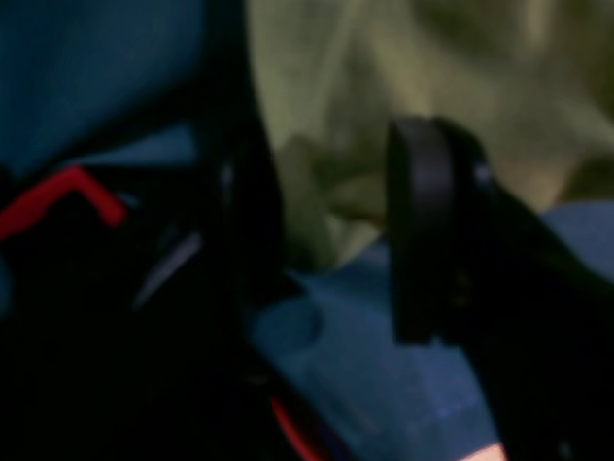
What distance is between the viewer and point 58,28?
102 mm

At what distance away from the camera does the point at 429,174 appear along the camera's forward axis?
83 millimetres

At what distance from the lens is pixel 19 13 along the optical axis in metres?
0.10

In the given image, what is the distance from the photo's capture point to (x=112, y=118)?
4.23 inches

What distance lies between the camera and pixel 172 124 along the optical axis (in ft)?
0.36

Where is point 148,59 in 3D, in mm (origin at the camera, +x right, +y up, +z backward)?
(-31, 34, -105)

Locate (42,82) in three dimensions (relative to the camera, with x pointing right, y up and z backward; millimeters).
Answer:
(-51, 29, -104)

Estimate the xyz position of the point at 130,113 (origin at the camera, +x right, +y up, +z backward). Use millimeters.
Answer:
(-35, 24, -108)

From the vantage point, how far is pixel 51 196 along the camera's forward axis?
10.5 cm

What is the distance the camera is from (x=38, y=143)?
0.11 metres

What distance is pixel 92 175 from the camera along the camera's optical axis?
0.11m

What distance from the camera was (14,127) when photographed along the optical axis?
0.347ft
